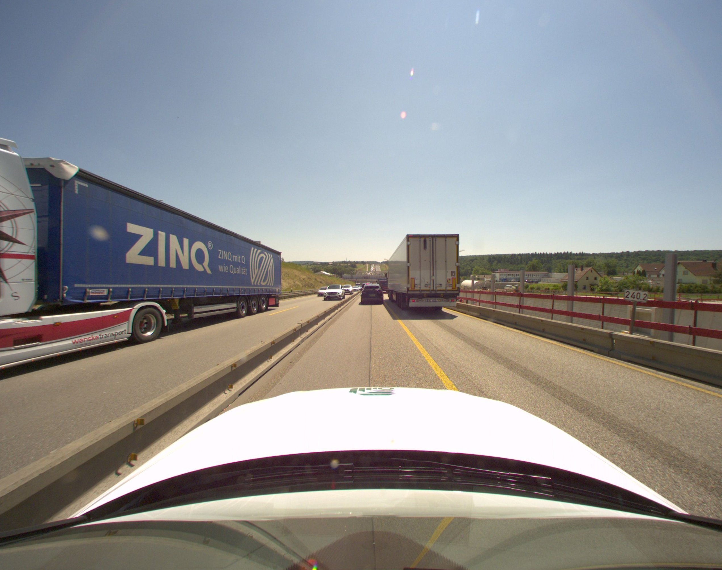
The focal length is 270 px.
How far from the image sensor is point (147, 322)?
7.73m

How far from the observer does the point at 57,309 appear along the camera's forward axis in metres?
5.57

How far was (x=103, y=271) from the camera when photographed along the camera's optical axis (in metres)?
6.50

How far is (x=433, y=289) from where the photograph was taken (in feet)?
43.0

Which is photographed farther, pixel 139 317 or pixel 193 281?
pixel 193 281

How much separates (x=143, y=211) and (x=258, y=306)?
8.48 m

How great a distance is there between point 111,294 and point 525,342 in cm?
1018

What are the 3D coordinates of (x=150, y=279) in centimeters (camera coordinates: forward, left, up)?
(781, 582, 14)

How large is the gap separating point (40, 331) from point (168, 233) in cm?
399

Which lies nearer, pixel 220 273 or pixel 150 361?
pixel 150 361

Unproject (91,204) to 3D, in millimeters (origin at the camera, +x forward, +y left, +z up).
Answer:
(6245, 5942, 1755)

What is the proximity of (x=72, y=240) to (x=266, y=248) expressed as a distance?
35.1ft

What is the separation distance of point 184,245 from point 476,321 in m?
11.0

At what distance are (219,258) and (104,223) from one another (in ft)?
16.3

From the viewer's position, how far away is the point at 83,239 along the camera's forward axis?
20.3 feet

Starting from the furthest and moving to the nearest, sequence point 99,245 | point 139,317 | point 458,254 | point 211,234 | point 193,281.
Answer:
point 458,254 > point 211,234 > point 193,281 > point 139,317 > point 99,245

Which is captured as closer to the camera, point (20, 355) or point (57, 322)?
point (20, 355)

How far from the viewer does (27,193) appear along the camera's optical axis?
5.14m

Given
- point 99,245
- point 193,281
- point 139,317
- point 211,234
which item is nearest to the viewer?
point 99,245

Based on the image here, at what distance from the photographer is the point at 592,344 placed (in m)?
6.06

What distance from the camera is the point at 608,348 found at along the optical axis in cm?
565

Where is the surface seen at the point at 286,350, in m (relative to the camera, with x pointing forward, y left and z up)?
(6.05, 1.61, -1.42)

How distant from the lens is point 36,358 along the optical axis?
527 cm
